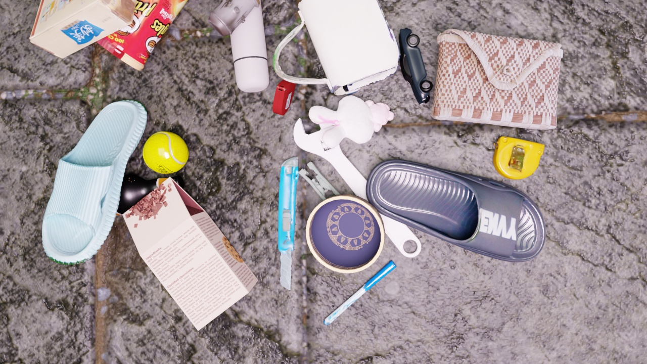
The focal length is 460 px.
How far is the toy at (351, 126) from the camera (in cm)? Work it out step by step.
Edge pixels: (321, 136), (394, 114)
Physical size ≈ 11.3 cm
Size in pixels = √((394 - 321)² + (136 - 114)²) = 76 px
Distance = focal length × physical size / size in pixels = 460 × 11.3 / 76 = 68.4 cm
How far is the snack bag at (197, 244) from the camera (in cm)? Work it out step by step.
Edge pixels: (145, 196), (230, 307)
Physical size ≈ 21.1 cm
Size in pixels = √((230 - 145)² + (307 - 196)²) = 140 px
Distance = focal length × physical size / size in pixels = 460 × 21.1 / 140 = 69.3 cm
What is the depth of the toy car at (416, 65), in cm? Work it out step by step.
Edge pixels: (402, 28), (424, 103)
Physical size ≈ 11.4 cm
Size in pixels = √((424 - 402)² + (103 - 28)²) = 78 px
Distance = focal length × physical size / size in pixels = 460 × 11.4 / 78 = 67.2 cm
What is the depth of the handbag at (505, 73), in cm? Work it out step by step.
Edge pixels: (437, 73), (558, 85)
Physical size ≈ 17.1 cm
Size in pixels = √((558 - 437)² + (85 - 73)²) = 122 px
Distance = focal length × physical size / size in pixels = 460 × 17.1 / 122 = 64.5 cm
